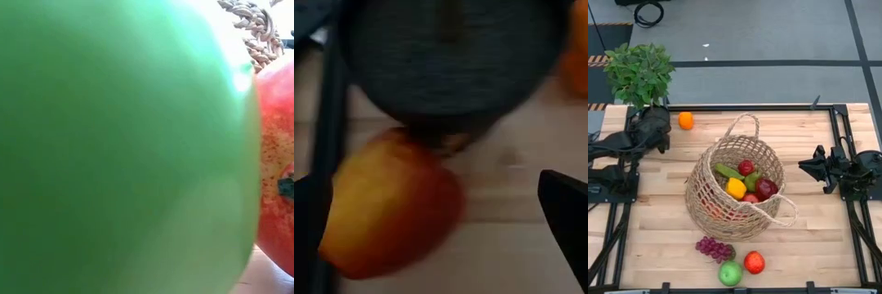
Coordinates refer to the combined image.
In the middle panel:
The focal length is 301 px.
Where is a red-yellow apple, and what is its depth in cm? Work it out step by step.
Location: (388, 207)
Endpoints: (335, 266), (435, 154)
Size in the image = √((435 − 335)² + (266 − 154)²) = 150 px
True size ≈ 8.1 cm
Depth = focal length × true size ÷ size in the image = 301 × 8.1 ÷ 150 = 16.3 cm
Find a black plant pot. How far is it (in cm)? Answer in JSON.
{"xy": [448, 44], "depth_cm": 16.2}
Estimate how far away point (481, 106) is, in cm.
14.5
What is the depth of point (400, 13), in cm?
17.3
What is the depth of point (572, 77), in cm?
22.6
